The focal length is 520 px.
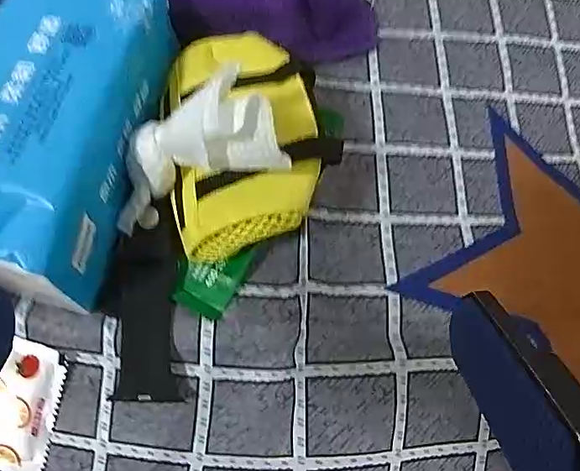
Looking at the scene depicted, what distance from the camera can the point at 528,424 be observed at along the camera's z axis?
7.9cm

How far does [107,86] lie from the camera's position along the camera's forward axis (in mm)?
199

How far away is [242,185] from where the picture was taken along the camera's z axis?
0.211m

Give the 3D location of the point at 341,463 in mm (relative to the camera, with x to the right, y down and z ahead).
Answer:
(23, 96, 201)

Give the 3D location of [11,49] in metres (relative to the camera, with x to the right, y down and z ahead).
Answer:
(-0.127, -0.082, 0.200)

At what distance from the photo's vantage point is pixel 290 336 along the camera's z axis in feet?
0.726

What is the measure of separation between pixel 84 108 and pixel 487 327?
0.556 feet

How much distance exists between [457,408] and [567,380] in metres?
0.147

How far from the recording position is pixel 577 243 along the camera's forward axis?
25.3 cm

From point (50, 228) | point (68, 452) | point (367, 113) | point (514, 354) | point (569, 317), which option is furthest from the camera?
point (367, 113)

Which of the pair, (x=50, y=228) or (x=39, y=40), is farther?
(x=39, y=40)

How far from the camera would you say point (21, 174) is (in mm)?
178

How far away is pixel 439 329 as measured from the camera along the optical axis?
227 millimetres

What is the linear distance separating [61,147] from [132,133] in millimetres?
41

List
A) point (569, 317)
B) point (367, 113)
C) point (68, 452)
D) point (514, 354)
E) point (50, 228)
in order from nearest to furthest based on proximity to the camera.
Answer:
point (514, 354) → point (50, 228) → point (68, 452) → point (569, 317) → point (367, 113)

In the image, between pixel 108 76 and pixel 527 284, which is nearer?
pixel 108 76

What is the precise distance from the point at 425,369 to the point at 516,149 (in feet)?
0.455

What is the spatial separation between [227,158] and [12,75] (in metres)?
0.104

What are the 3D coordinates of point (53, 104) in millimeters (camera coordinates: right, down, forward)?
(-96, -51, 190)

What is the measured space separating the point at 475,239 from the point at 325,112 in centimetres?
10.3

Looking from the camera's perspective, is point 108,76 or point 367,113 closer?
point 108,76

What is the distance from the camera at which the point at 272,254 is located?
23.5cm

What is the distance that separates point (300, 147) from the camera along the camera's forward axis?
21.0 cm
